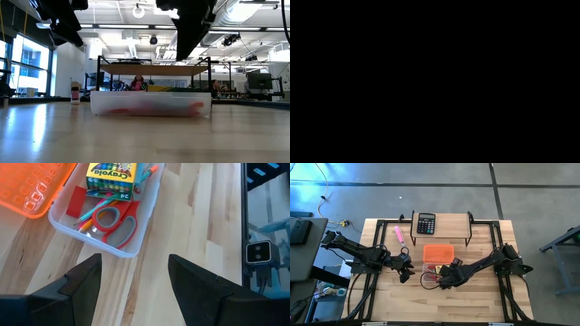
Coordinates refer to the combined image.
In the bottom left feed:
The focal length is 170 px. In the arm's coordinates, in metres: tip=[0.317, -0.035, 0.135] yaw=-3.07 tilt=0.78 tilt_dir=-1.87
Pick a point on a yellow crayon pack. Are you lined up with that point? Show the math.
Yellow crayon pack: pixel (111, 165)
Going straight down, the gripper lands at: (95, 282)
Gap right in the picture ≈ 0.008 m
Gap up in the picture ≈ 0.171 m
Picture right, in the arm's axes = (cos(yaw), sin(yaw)) = (cos(-3.07), sin(-3.07)) = (-0.997, -0.072)
Picture up, in the arm's axes = (-sin(yaw), cos(yaw)) = (0.072, -0.997)
Move = gap right × picture right + gap up × picture up = 0.008 × (-0.997, -0.072) + 0.171 × (0.072, -0.997) = (0.004, -0.171) m
Goal = tip + move = (0.317, -0.035) + (0.004, -0.171) = (0.321, -0.206) m
Distance to move = √(0.004² + (-0.171)²) = 0.171 m
Lined up (within 0.02 m)? 0.171 ≥ 0.02, so no
